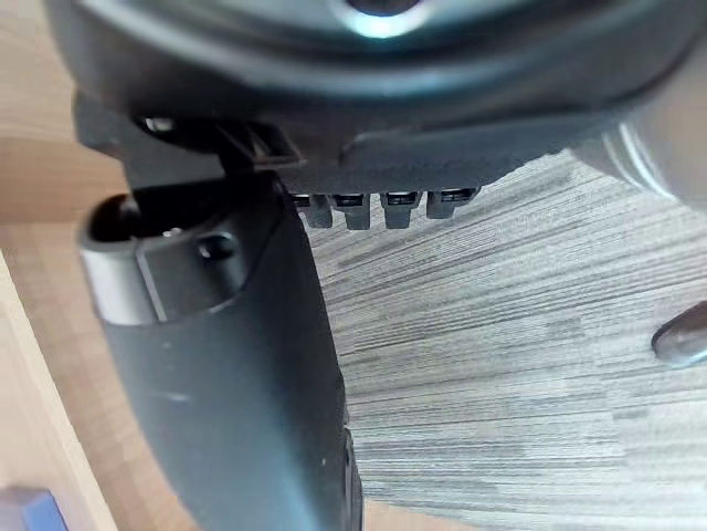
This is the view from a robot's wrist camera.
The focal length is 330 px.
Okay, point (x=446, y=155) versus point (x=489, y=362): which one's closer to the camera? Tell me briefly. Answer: The closer one is point (x=446, y=155).
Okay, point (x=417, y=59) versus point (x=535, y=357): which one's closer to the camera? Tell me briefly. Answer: The closer one is point (x=417, y=59).
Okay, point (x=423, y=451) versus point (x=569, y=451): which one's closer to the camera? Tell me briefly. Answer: The closer one is point (x=569, y=451).
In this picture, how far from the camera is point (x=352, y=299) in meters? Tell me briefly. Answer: 0.734 m or so.
